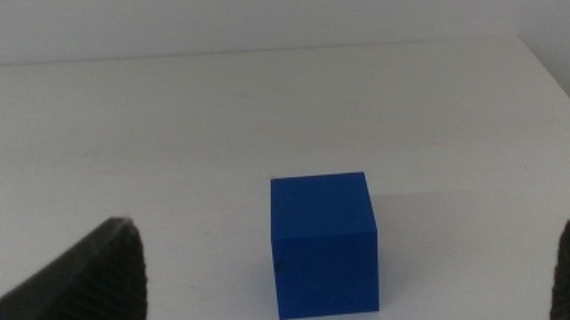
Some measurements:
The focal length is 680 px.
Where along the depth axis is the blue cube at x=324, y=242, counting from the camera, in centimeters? The camera is 31cm from the blue cube at x=324, y=242.
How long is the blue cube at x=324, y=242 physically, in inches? 3in, roughly.
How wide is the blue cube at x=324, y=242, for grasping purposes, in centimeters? I'd put it at 5cm.
